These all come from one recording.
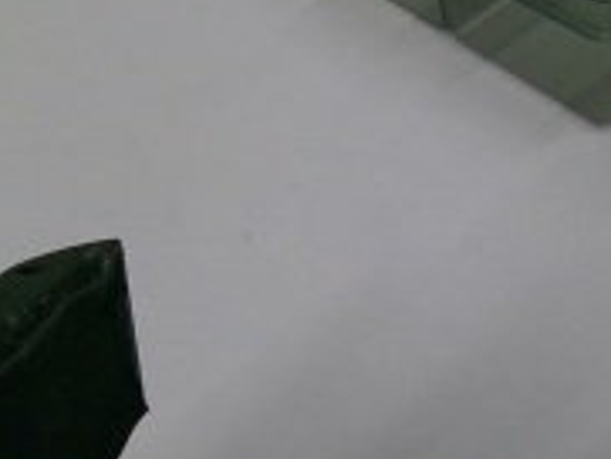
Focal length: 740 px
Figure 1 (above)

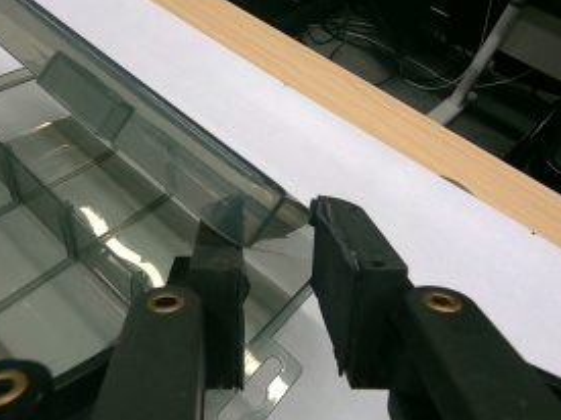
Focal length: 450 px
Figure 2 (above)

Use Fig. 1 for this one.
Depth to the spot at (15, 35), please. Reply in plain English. The spot at (15, 35) sits about 11.7 in away.
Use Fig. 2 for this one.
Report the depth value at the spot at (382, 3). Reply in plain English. 68.0 in, roughly.
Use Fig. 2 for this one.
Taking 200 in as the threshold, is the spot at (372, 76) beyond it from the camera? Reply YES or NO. NO
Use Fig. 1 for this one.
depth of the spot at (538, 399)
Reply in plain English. About 5.9 in from the camera.
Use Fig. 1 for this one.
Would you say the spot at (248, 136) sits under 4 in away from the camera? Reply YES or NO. NO
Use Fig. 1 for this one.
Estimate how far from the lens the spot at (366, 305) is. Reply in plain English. It's 7.0 in away.
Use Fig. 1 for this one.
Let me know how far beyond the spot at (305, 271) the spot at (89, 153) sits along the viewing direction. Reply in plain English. 2.1 in more distance.
